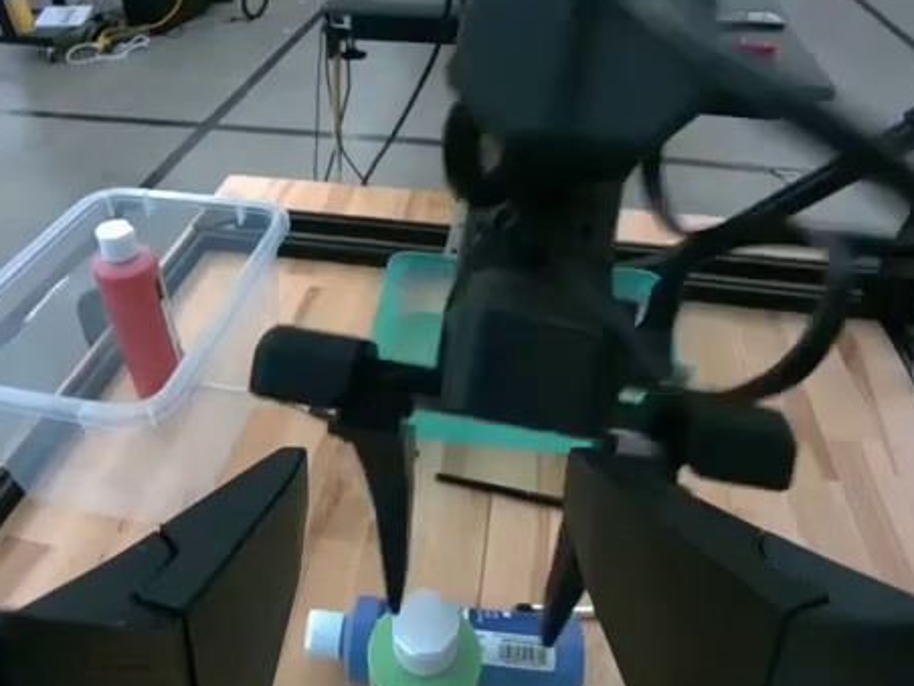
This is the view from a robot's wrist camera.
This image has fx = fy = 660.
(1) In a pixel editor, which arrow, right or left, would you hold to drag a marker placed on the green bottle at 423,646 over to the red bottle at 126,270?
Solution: Left.
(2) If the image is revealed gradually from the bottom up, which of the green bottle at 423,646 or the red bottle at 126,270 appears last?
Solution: The red bottle.
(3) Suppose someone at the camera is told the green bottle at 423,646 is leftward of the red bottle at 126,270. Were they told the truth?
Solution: No.
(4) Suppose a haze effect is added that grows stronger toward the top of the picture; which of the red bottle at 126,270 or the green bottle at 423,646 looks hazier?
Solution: The red bottle.
